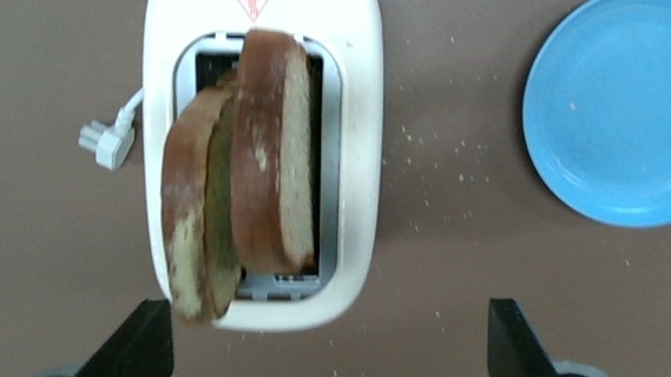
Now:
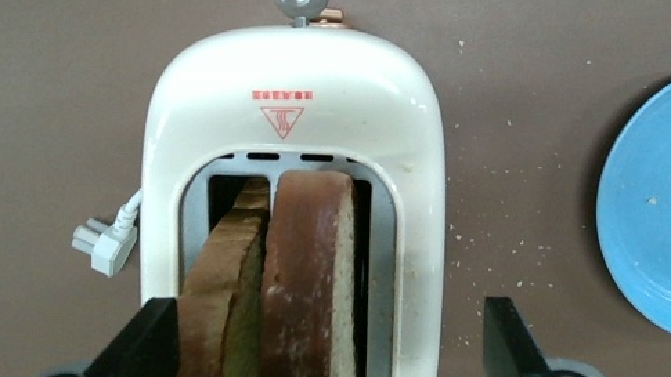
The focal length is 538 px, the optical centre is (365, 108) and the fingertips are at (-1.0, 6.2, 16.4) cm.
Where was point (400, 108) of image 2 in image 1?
out of view
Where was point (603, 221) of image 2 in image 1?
[530, 124]
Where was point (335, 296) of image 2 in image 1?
[286, 105]
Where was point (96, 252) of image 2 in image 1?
[100, 146]
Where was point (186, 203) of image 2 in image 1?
[178, 74]
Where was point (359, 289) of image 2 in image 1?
[314, 144]
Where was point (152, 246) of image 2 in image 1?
[152, 106]
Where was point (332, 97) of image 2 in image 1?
out of view
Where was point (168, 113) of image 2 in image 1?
[162, 3]
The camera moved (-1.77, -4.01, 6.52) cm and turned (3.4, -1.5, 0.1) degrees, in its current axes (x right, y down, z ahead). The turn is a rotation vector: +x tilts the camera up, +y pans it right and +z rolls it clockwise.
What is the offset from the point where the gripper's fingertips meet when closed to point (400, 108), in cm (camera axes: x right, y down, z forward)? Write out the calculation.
In image 1: out of view, so can't triangulate
Depth by eye ~ 21.5 cm
Right of the camera = (x - centre x) * depth / focal length = (400 - 365) * 21.5 / 538 = 1.4 cm
Down from the camera = (y - centre y) * depth / focal length = (108 - 108) * 21.5 / 538 = 0.0 cm
From the fingertips = (right, down, depth) - fingertips = (1.4, 0.0, 21.5) - (-1.0, 6.2, 16.4) = (2.4, -6.2, 5.1) cm
If I closed now, would that point be between the fingertips? no
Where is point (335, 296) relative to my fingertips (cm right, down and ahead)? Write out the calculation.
In image 1: (286, 105)
Lens distortion: small
With the camera's turn undone = (286, 105) rotated by (-3.4, 1.5, -0.1) degrees = (300, 137)
Shift in y = 137 - 296 = -159 px
Pixels from centre = 137 - 108 = 29 px
Depth = (focal length * move down - pixels from centre * move ahead) / shift = (538 * (-4.01) - 29 * 6.52) / (-159) = (-2157.38 - 189.08) / (-159) = -2346.46 / (-159) = 14.8 cm
Right of the camera = (x - centre x) * depth / focal length = (335 - 365) * 14.8 / 538 = -0.8 cm
Down from the camera = (y - centre y) * depth / focal length = (296 - 108) * 14.8 / 538 = 5.2 cm
From the fingertips = (right, down, depth) - fingertips = (-0.8, 5.2, 14.8) - (-1.0, 6.2, 16.4) = (0.2, -1.0, -1.6) cm
If I closed now, would that point be between the fingertips? maybe
